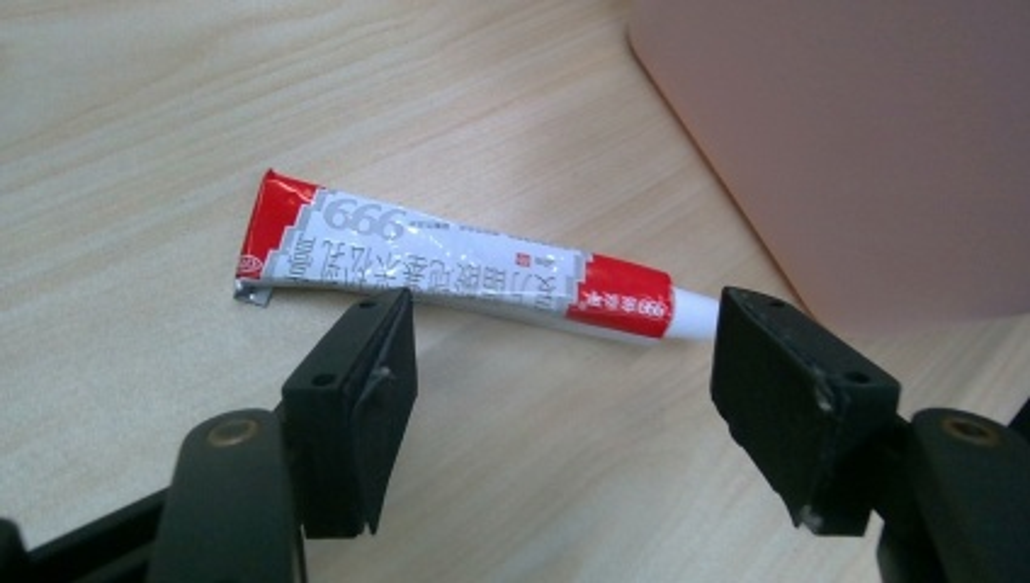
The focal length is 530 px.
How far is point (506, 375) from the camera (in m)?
0.15
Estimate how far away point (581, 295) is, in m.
0.14
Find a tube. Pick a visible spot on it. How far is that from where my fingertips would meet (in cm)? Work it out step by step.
Where the fingertips would meet: at (560, 326), depth ≈ 11.4 cm
Tube: at (331, 236), depth ≈ 13.1 cm
Forward = object depth − fingertip depth = 13.1 − 11.4 = 1.7 cm
Right of the fingertips ≈ -5.5 cm
Down from the fingertips ≈ -2.1 cm
Distance = √(forward² + right² + down²) = √(1.7² + (-5.5)² + (-2.1)²) = 6.1 cm
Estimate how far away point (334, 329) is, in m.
0.08
